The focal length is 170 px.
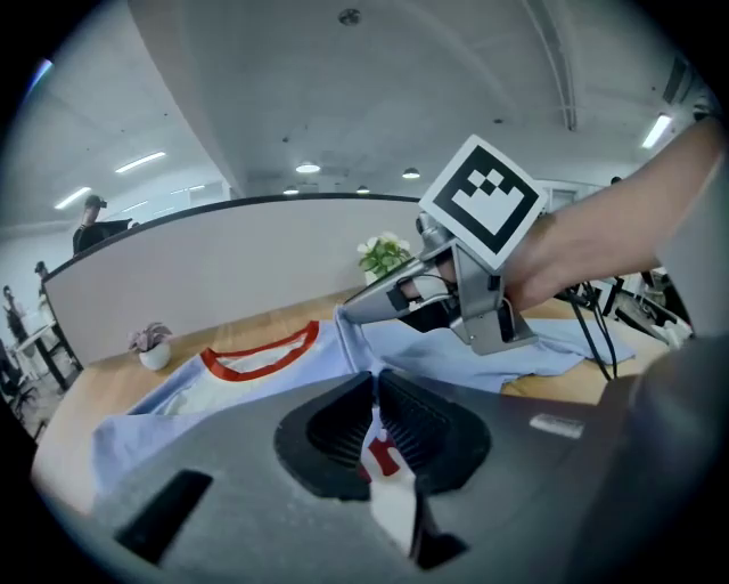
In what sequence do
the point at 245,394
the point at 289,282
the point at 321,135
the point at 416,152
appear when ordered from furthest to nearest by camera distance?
the point at 416,152 → the point at 321,135 → the point at 289,282 → the point at 245,394

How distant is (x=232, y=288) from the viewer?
30.4 centimetres

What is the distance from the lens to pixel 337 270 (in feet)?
1.41

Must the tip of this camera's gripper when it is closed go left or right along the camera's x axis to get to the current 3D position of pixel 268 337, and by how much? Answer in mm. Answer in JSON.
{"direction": "left", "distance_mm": 192}

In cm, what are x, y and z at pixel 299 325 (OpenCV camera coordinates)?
(-13.6, 7.1, 30.8)

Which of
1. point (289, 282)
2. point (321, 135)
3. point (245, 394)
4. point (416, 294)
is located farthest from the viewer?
point (321, 135)

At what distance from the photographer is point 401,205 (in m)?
0.48

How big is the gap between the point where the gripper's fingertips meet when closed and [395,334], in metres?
0.16

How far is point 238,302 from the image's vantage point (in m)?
0.32

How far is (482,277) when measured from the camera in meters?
0.10

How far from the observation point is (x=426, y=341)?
0.24m

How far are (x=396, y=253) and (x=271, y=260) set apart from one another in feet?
0.87

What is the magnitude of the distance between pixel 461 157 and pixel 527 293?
107 mm

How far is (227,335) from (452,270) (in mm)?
386

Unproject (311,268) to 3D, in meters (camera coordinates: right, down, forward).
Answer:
(-0.140, -0.046, 0.391)

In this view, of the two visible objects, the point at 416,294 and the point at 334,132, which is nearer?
the point at 416,294

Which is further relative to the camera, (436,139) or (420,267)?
(436,139)

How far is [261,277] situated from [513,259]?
0.41 meters

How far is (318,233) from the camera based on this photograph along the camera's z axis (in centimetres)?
37.4

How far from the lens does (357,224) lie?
420 mm

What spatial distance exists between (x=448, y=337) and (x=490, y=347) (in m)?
0.13

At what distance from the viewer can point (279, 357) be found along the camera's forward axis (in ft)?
0.73

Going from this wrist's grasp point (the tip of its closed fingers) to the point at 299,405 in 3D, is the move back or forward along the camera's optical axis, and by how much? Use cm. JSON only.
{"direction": "back", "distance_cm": 4.7}

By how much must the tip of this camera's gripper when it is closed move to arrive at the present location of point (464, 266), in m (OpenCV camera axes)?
(0.049, -0.067, -0.012)

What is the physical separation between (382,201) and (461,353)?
40.7 cm

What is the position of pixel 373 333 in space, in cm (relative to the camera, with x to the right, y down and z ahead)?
(0.3, 7.3, 27.1)

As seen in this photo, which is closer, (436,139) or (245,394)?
(245,394)
